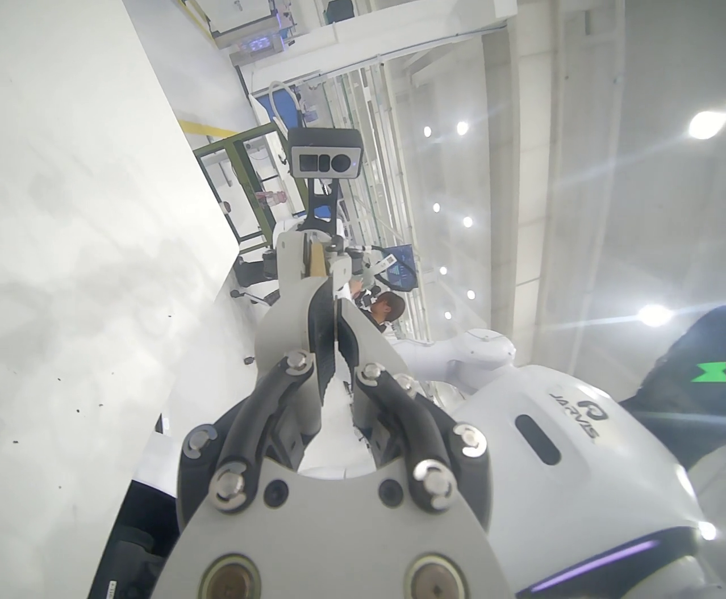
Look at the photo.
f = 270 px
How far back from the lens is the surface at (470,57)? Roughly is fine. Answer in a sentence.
Its depth is about 12 feet.
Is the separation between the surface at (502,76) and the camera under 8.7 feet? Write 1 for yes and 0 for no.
0
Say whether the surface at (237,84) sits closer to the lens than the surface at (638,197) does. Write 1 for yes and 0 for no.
0
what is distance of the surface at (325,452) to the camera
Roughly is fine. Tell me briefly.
Looks like 10 feet.
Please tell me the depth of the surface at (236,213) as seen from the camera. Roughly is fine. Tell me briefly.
7 feet.
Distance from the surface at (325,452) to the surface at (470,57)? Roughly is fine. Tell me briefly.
Estimated: 18 feet.
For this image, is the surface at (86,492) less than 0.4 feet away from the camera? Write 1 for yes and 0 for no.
0
